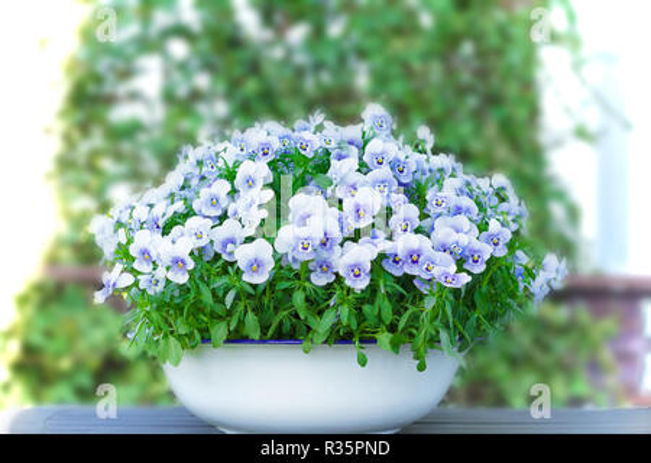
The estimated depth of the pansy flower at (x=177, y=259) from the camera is 95.9 centimetres.
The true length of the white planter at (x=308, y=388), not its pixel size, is 26.0 centimetres.
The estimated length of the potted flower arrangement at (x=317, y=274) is 43.3 centimetres.
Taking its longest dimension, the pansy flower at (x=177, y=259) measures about 4.0 centimetres.
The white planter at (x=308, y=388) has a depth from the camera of 97.4 centimetres.
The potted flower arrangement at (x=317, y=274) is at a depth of 96.0 centimetres.
